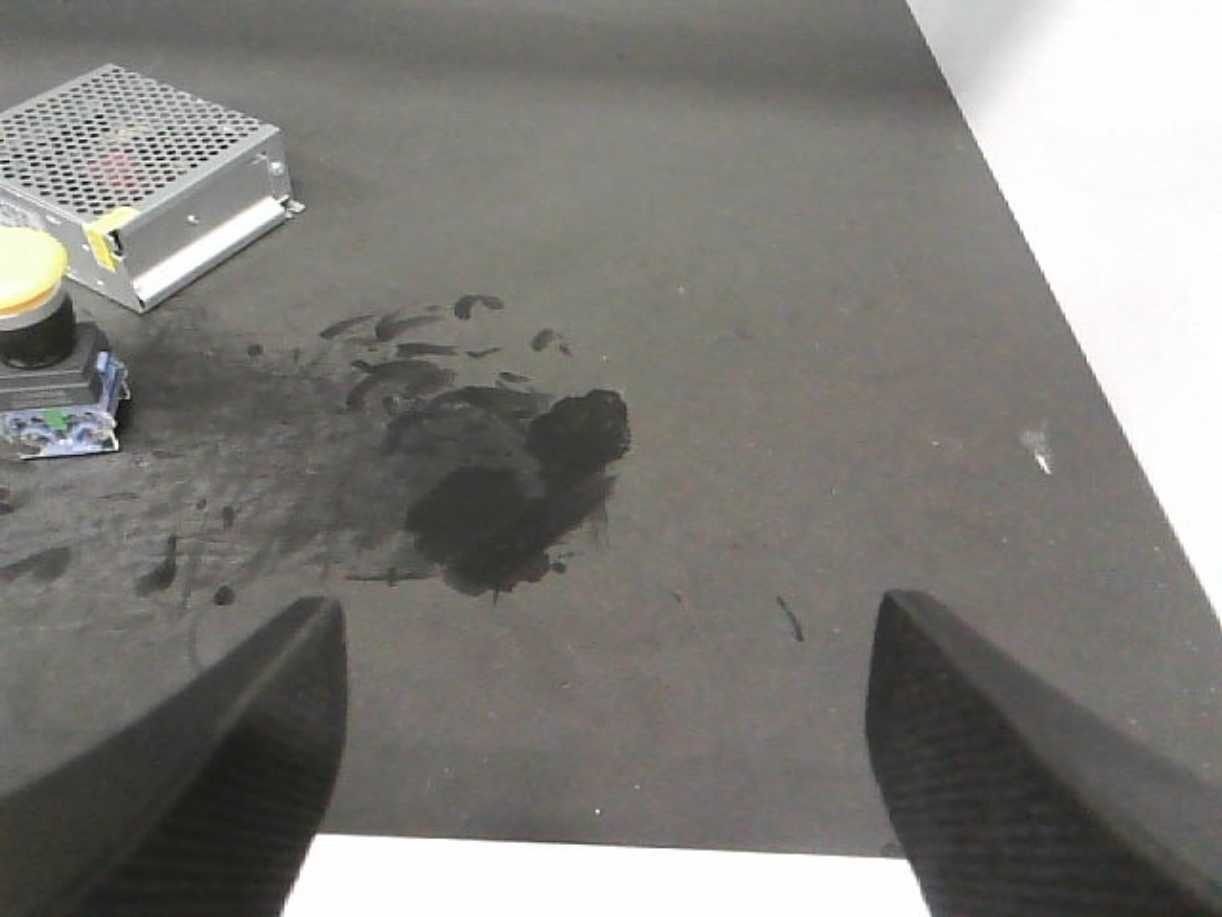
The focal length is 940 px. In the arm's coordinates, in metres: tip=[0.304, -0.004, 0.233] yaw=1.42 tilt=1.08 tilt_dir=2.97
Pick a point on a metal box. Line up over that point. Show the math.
Metal box: pixel (155, 180)
Going straight down, the gripper lands: below the picture
Gap right in the picture ≈ -0.185 m
Gap up in the picture ≈ 0.283 m
Picture right, in the arm's axes = (cos(yaw), sin(yaw)) = (cos(1.42), sin(1.42)) = (0.150, 0.989)
Picture up, in the arm's axes = (-sin(yaw), cos(yaw)) = (-0.989, 0.150)
Move = gap right · picture right + gap up · picture up = -0.185 · (0.150, 0.989) + 0.283 · (-0.989, 0.150) = (-0.308, -0.141) m
Target = tip + move = (0.304, -0.004) + (-0.308, -0.141) = (-0.004, -0.145) m
Distance to move = √((-0.308)² + (-0.141)²) = 0.339 m
Lined up before the move (within 0.02 m)? 0.339 ≥ 0.02, so no
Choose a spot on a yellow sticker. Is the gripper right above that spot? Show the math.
Yellow sticker: pixel (121, 214)
Going straight down, the gripper lands: below the picture
Gap right in the picture ≈ -0.187 m
Gap up in the picture ≈ 0.255 m
Picture right, in the arm's axes = (cos(yaw), sin(yaw)) = (cos(1.42), sin(1.42)) = (0.150, 0.989)
Picture up, in the arm's axes = (-sin(yaw), cos(yaw)) = (-0.989, 0.150)
Move = gap right · picture right + gap up · picture up = -0.187 · (0.150, 0.989) + 0.255 · (-0.989, 0.150) = (-0.280, -0.147) m
Target = tip + move = (0.304, -0.004) + (-0.280, -0.147) = (0.024, -0.151) m
Distance to move = √((-0.280)² + (-0.147)²) = 0.316 m
Lined up (within 0.02 m)? 0.316 ≥ 0.02, so no
